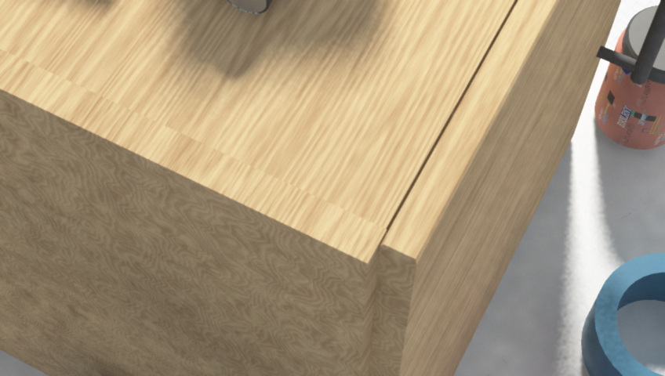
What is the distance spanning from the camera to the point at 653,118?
2.835ft

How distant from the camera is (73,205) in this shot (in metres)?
0.499

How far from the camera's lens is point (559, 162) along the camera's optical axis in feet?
2.932

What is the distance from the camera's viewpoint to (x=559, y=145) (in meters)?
0.810

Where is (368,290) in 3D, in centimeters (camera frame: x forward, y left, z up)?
(42.5, -1.3, -3.7)

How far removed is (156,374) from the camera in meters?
0.667

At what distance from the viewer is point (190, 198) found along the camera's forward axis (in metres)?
0.428

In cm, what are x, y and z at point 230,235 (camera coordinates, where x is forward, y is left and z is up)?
(43.8, 3.8, -1.8)

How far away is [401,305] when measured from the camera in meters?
0.435

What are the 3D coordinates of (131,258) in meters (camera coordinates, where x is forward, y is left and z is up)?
(0.518, 0.088, -0.031)

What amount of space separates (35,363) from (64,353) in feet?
0.265

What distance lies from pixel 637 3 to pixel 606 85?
3.104ft

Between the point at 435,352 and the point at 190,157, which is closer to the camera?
the point at 190,157

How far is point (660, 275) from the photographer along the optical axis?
81.3 cm

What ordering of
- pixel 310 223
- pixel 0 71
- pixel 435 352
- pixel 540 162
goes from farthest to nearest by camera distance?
pixel 540 162 → pixel 435 352 → pixel 0 71 → pixel 310 223

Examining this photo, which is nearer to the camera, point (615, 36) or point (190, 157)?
point (190, 157)

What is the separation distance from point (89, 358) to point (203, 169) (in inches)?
13.24

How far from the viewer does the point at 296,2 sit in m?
0.451

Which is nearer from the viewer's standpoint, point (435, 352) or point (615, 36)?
point (435, 352)

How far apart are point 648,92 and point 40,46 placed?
20.44 inches

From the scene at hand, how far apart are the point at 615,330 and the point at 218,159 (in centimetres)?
44.8

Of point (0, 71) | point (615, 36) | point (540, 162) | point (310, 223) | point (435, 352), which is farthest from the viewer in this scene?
point (615, 36)

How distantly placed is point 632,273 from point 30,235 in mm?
427
